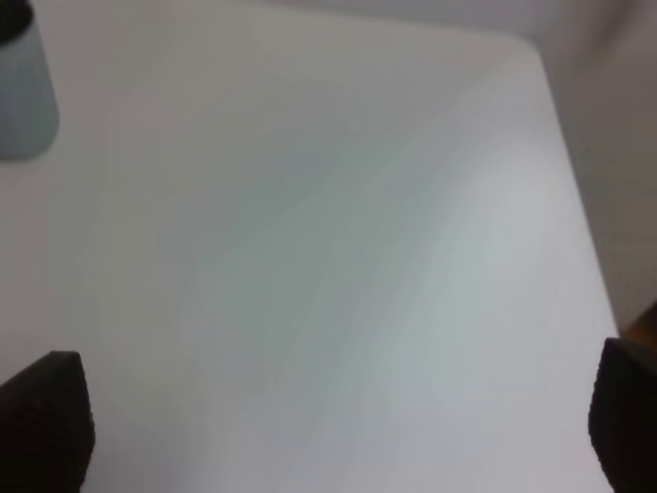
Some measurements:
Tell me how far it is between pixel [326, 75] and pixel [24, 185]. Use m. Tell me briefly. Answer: Roughly 0.251 m in a straight line.
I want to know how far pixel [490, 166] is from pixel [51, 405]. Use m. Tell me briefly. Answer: About 0.448 m.
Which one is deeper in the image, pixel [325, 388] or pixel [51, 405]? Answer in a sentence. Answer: Pixel [325, 388] sits farther back.
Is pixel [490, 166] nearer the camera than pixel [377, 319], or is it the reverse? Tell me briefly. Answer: Looks like pixel [377, 319].
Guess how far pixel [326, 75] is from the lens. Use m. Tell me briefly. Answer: About 0.528 m from the camera.
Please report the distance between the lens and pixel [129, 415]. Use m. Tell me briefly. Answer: Roughly 0.346 m.
